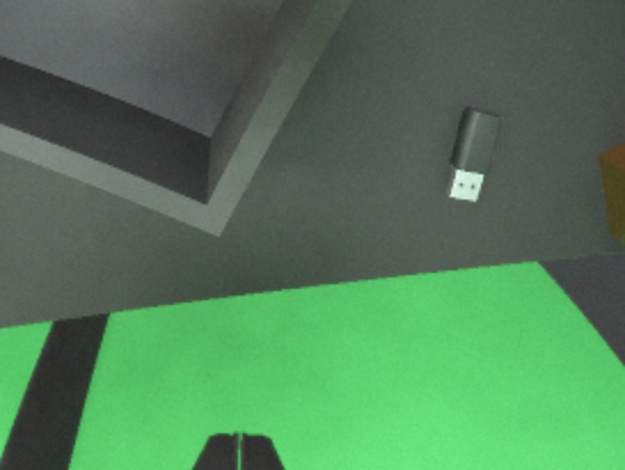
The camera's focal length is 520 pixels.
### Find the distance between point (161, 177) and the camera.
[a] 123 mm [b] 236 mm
a

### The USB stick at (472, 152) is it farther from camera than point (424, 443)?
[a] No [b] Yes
a

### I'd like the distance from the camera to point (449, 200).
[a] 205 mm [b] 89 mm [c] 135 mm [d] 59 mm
a

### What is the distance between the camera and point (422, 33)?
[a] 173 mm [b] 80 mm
a

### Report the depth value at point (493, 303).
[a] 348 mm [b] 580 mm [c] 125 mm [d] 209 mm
b

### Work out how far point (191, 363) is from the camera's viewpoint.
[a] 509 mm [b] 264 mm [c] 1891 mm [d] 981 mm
a

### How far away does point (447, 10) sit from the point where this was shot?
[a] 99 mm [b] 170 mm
b

